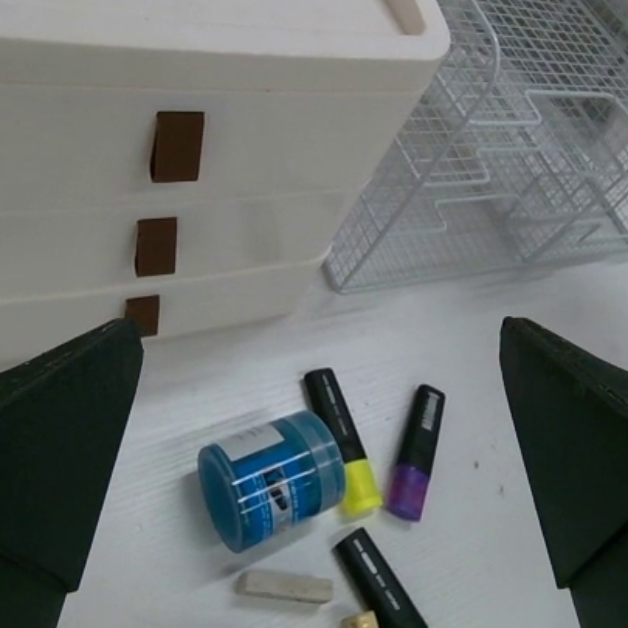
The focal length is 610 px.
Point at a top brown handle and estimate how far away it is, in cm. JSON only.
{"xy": [177, 143], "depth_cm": 26.4}
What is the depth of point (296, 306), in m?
0.479
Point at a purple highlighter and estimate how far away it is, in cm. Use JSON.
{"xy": [416, 458], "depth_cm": 43.8}
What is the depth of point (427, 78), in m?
0.300
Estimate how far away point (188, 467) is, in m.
0.393
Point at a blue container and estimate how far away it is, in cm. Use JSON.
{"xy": [270, 476], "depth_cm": 34.6}
